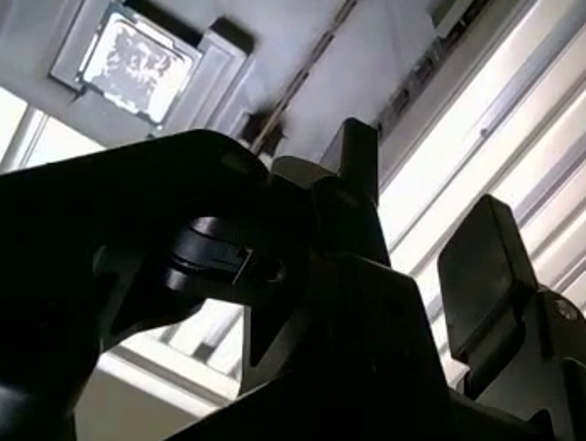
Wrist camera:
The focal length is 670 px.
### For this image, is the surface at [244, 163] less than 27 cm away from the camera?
yep

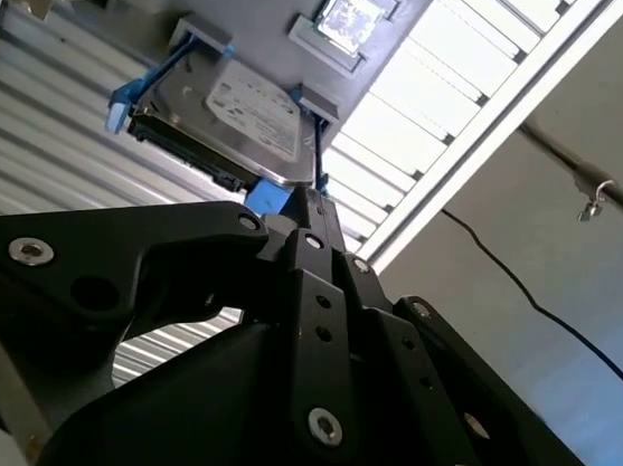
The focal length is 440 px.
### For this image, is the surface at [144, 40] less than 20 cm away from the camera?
nope

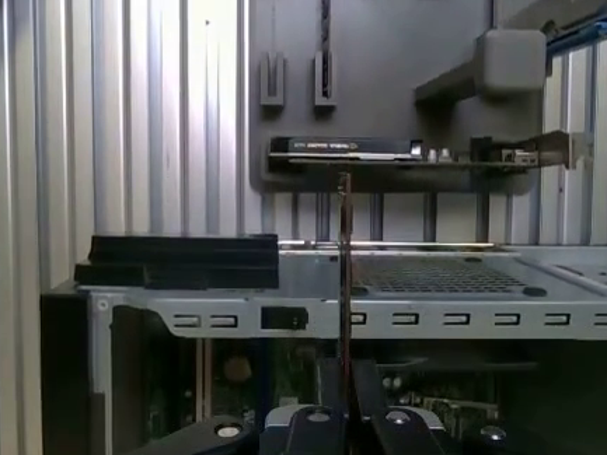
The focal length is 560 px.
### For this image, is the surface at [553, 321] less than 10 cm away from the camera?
nope

